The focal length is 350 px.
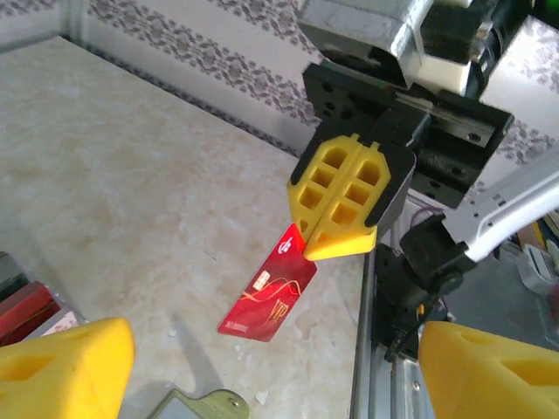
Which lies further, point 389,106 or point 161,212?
point 161,212

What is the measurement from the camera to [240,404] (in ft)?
1.047

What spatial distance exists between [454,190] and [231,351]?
294 millimetres

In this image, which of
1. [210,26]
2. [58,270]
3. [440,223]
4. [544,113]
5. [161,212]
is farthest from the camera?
[210,26]

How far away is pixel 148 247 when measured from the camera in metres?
0.430

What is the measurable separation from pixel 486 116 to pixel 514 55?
0.516 metres

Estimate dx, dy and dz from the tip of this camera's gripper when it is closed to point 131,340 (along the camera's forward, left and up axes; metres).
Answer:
(0.002, 0.041, -0.002)

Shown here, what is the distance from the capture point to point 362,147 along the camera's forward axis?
16.4 centimetres

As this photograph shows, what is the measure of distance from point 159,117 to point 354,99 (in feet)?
1.724

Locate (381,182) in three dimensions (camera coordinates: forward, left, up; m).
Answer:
(0.159, -0.050, 0.014)

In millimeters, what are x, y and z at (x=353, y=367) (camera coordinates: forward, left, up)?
(422, -98, -192)

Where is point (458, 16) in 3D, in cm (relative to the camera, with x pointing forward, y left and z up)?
(11.1, -6.1, 6.4)

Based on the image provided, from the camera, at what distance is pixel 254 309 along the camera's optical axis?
15.8 cm

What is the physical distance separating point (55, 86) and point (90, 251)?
0.350 m

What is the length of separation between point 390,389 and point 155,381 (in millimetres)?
283

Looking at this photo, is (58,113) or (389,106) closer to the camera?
(389,106)

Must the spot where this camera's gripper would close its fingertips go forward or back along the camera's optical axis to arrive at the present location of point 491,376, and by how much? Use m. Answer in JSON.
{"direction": "back", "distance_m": 0.028}

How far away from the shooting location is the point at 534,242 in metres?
0.774

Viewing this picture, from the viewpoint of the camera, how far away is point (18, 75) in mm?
558

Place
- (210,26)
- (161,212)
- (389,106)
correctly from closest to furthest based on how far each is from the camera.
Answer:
1. (389,106)
2. (161,212)
3. (210,26)

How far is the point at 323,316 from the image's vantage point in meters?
0.459

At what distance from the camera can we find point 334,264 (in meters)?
0.535

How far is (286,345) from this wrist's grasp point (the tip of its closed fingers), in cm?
34.0

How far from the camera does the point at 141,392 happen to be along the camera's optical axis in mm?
320

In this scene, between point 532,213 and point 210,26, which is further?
point 210,26

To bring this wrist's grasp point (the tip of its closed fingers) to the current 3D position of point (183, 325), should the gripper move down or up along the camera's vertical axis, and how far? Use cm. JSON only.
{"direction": "down", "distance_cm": 9.1}

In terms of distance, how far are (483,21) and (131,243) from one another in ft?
1.347
